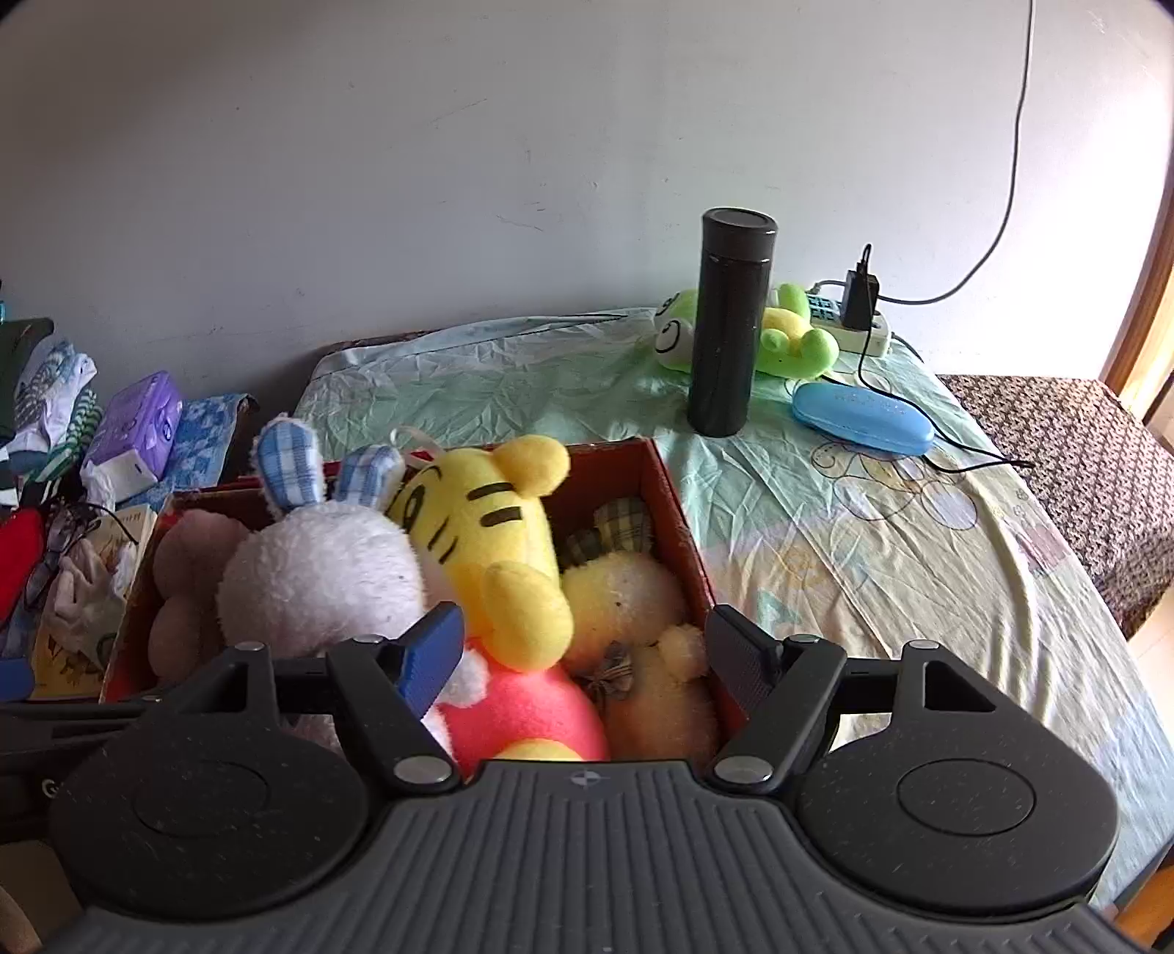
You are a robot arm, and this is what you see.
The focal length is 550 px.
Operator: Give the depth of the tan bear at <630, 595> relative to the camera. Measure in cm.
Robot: Approximately 22.9 centimeters.
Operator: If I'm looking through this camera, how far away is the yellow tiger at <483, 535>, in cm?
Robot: Approximately 20.3 centimeters.
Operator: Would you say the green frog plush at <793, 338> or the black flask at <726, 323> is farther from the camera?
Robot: The green frog plush.
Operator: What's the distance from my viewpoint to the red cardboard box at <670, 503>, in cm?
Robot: Approximately 25.7 centimeters.
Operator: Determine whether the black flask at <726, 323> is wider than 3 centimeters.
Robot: Yep.
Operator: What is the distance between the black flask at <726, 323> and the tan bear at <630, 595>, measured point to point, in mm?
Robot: Approximately 277 millimeters.
